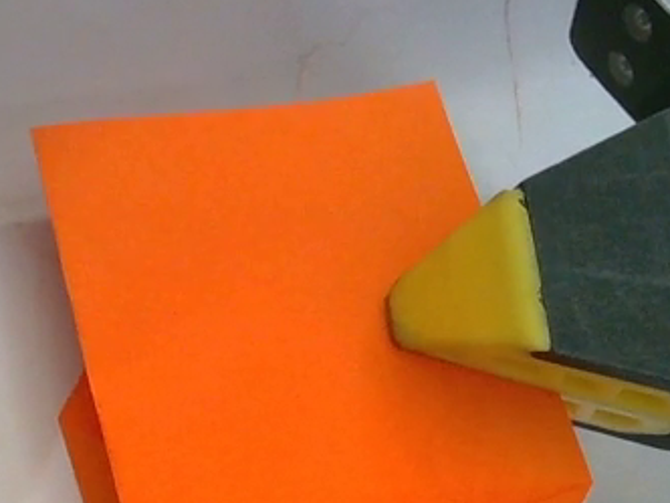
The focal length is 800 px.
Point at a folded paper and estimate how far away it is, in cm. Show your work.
Location: (269, 360)
Opposite edges: (86, 500), (490, 380)
Span in the image = sqrt((490 - 86)^2 + (500 - 380)^2) = 421 px
True span ≈ 9.3 cm
Distance = focal length * true span / span in the image = 800 * 9.3 / 421 = 17.7 cm
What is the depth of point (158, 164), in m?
0.174
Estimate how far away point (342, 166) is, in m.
0.186
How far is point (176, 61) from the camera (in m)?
0.216
